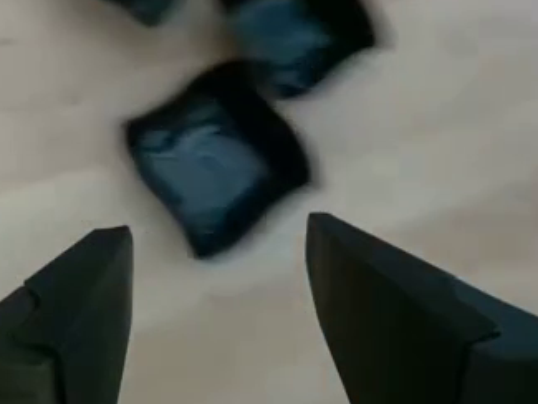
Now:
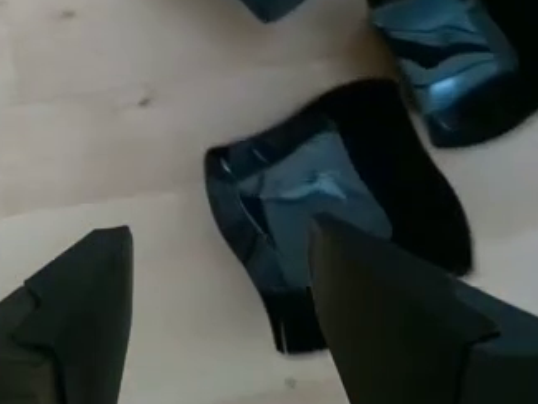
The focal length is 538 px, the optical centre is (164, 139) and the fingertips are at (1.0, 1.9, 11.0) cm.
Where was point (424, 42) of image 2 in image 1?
[264, 31]
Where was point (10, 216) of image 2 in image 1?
out of view
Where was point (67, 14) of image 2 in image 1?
out of view
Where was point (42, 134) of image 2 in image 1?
out of view
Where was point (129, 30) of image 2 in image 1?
[51, 49]
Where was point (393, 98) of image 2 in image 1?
[245, 67]
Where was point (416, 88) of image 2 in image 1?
[262, 61]
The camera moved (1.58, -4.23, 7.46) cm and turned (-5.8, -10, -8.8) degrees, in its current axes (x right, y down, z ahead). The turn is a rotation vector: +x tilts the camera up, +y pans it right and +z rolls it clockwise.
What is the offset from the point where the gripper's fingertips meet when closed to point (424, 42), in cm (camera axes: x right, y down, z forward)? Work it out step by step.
Match in image 1: (264, 31)
Lens distortion: small
Without the rotation = (264, 31) rotated by (5.8, 10, 8.8) degrees = (391, -9)
Shift in y = -9 − 42 = -51 px
Pixels from centre = -9 − 139 = -148 px
Depth = (focal length × move down − pixels from centre × move ahead) ÷ shift = (538 × (-4.23) − (-148) × 7.46) ÷ (-51) = (-2275.74 − (-1104.08)) ÷ (-51) = -1171.66 ÷ (-51) = 23.0 cm
Right of the camera = (x − centre x) × depth ÷ focal length = (424 − 164) × 23.0 ÷ 538 = 11.1 cm
Down from the camera = (y − centre y) × depth ÷ focal length = (42 − 139) × 23.0 ÷ 538 = -4.1 cm
From the fingertips = (right, down, depth) − fingertips = (11.1, -4.1, 23.0) − (1.0, 1.9, 11.0) = (10.1, -6.0, 12.0) cm
Is that point where the fingertips would close? no
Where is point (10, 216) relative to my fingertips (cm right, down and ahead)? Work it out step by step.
Match in image 1: out of view, so can't triangulate
Depth by eye ≈ 23.6 cm
Right of the camera = (x − centre x) × depth ÷ focal length = (10 − 164) × 23.6 ÷ 538 = -6.8 cm
Down from the camera = (y − centre y) × depth ÷ focal length = (216 − 139) × 23.6 ÷ 538 = 3.4 cm
From the fingertips = (right, down, depth) − fingertips = (-6.8, 3.4, 23.6) − (1.0, 1.9, 11.0) = (-7.8, 1.5, 12.6) cm
Is that point where the fingertips would close? no
